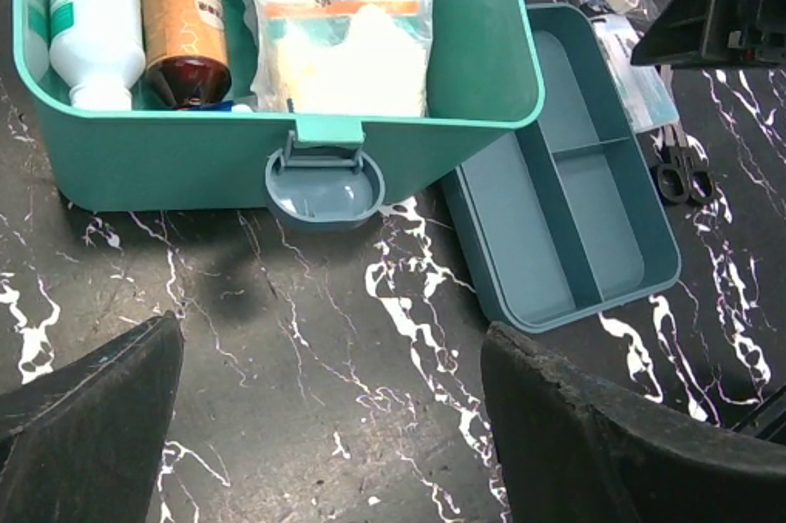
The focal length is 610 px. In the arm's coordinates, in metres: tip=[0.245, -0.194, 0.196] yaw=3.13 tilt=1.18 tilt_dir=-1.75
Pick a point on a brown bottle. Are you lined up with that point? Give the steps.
Brown bottle: at (189, 76)
Where the gripper would land if it went straight down: (204, 385)
Gap right in the image: about -0.024 m
Gap up in the image: about 0.150 m
Image right, in the arm's axes = (cos(yaw), sin(yaw)) = (cos(3.13), sin(3.13)) = (-1.000, 0.012)
Image up, in the arm's axes = (-sin(yaw), cos(yaw)) = (-0.012, -1.000)
Move = gap right * image right + gap up * image up = -0.024 * (-1.000, 0.012) + 0.150 * (-0.012, -1.000) = (0.022, -0.150) m
Goal = tip + move = (0.245, -0.194) + (0.022, -0.150) = (0.267, -0.344) m
Length of the move = sqrt(0.022^2 + (-0.150)^2) = 0.152 m
Lined up (within 0.02 m)? 0.152 >= 0.02, so no
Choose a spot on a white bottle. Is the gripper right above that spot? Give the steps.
White bottle: at (96, 31)
Where the gripper would land if it went straight down: (204, 385)
Gap right in the image: about -0.069 m
Gap up in the image: about 0.161 m
Image right, in the arm's axes = (cos(yaw), sin(yaw)) = (cos(3.13), sin(3.13)) = (-1.000, 0.012)
Image up, in the arm's axes = (-sin(yaw), cos(yaw)) = (-0.012, -1.000)
Move = gap right * image right + gap up * image up = -0.069 * (-1.000, 0.012) + 0.161 * (-0.012, -1.000) = (0.067, -0.162) m
Goal = tip + move = (0.245, -0.194) + (0.067, -0.162) = (0.312, -0.356) m
Length of the move = sqrt(0.067^2 + (-0.162)^2) = 0.175 m
Lined up (within 0.02 m)? 0.175 >= 0.02, so no
